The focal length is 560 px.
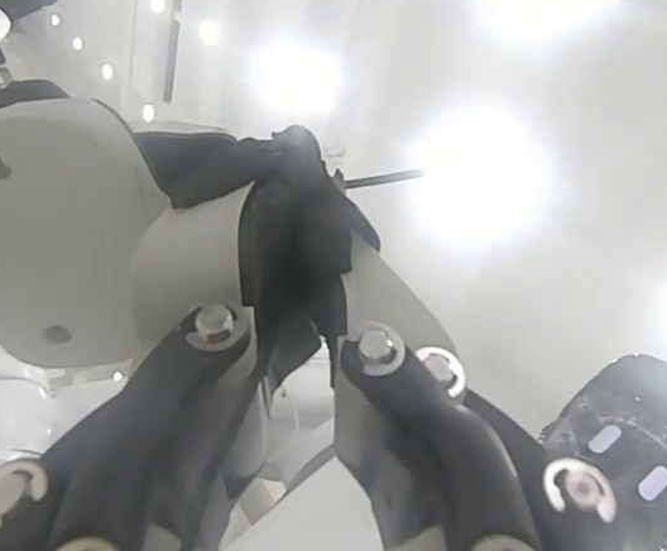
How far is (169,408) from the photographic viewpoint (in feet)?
0.269

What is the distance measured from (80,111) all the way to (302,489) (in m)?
0.393

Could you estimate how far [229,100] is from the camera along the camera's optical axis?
5893 mm

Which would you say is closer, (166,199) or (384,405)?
(384,405)

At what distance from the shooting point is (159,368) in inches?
3.46

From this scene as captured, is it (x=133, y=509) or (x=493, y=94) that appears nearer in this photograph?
(x=133, y=509)

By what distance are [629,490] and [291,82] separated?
5.258 metres

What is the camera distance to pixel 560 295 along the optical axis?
408.5cm

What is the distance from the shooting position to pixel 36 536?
0.236ft

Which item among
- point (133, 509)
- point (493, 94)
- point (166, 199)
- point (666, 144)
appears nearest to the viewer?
point (133, 509)

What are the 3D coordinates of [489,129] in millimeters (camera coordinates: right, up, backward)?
(1167, 1117, -4168)

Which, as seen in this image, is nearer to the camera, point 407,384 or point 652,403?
point 407,384

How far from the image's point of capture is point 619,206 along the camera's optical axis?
144.85 inches

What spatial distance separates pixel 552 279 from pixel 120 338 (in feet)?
14.000

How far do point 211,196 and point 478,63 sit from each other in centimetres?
445.3

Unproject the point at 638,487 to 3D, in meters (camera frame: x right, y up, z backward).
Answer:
(0.277, -0.187, -0.559)

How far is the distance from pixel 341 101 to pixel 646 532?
15.872 ft

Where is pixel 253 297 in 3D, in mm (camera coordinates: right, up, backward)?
(-15, -3, -106)

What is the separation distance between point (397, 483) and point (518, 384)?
4612 mm

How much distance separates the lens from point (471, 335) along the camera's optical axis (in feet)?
15.144

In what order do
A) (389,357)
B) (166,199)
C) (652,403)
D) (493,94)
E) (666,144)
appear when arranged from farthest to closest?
(493,94) > (666,144) > (652,403) > (166,199) > (389,357)

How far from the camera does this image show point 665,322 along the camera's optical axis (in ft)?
12.135

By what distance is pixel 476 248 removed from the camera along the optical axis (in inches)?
174.86
